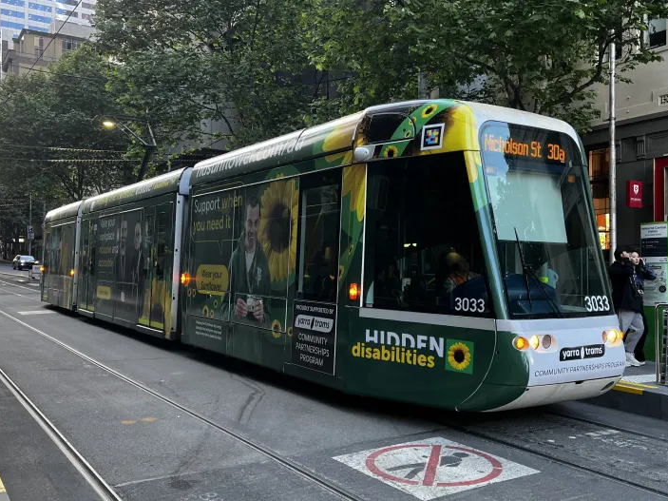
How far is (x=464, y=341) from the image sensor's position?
584 centimetres

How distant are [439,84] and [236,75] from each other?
30.9 ft

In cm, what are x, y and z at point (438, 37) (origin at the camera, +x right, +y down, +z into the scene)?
(194, -396, 1212)

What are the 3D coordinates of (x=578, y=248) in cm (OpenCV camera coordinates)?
(235, -2, 626)

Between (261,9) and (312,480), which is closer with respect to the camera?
(312,480)

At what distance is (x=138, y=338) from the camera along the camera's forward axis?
1322 centimetres

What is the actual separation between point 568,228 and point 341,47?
9.07m

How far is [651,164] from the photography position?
1626 centimetres

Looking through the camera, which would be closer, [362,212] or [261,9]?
[362,212]

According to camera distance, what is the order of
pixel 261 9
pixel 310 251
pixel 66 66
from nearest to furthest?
pixel 310 251 < pixel 261 9 < pixel 66 66

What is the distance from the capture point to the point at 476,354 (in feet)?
18.8

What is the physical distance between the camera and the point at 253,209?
8.79 meters

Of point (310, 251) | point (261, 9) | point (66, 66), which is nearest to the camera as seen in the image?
point (310, 251)

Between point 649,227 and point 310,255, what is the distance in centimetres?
612

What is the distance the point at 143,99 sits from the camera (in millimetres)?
21454

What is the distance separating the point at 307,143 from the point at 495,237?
9.38 ft

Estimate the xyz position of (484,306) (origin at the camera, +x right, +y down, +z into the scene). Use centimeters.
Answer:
(131, 49, 570)

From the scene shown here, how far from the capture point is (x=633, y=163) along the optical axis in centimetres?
1663

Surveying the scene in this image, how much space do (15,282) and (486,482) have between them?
40704mm

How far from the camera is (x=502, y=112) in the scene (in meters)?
6.23

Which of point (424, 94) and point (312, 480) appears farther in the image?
point (424, 94)

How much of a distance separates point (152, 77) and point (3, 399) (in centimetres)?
1592

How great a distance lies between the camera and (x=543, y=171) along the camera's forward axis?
6.29m
